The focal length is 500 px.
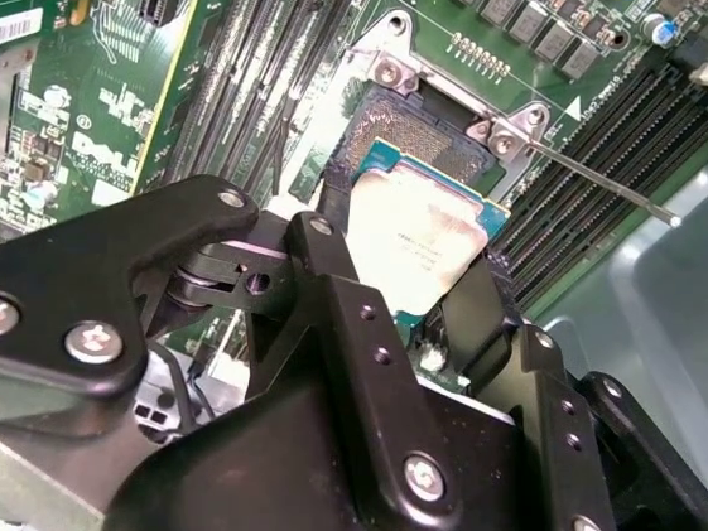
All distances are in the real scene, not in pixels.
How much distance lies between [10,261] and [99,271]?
0.034 ft

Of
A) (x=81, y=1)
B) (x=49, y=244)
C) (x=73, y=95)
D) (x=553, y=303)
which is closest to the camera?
(x=49, y=244)

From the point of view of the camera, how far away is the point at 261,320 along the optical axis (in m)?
0.110

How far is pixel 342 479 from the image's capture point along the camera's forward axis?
0.064 meters

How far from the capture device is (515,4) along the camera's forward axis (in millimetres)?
148

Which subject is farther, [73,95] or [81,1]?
[73,95]

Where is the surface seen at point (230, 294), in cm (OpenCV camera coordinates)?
(-2.5, 0.6, 10.3)

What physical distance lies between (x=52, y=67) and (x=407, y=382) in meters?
0.175

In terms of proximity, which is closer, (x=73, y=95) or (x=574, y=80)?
(x=574, y=80)

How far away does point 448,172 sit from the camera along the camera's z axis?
0.182 metres

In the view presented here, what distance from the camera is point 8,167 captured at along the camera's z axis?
0.665 feet

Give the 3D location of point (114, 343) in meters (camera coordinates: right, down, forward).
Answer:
(-0.030, 0.010, 0.063)

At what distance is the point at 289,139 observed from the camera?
18.2cm

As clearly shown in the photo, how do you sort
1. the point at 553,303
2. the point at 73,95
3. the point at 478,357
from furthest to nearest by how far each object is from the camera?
the point at 553,303
the point at 73,95
the point at 478,357

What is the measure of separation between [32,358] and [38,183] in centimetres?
17.9

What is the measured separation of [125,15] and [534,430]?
171mm

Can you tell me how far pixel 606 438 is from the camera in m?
0.102

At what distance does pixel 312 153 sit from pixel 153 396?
198 mm

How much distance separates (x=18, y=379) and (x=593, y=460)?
0.083 meters

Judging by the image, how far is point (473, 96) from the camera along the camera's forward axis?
166 millimetres

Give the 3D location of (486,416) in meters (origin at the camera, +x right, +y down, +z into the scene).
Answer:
(0.024, 0.027, 0.089)

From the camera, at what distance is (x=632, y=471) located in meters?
0.095
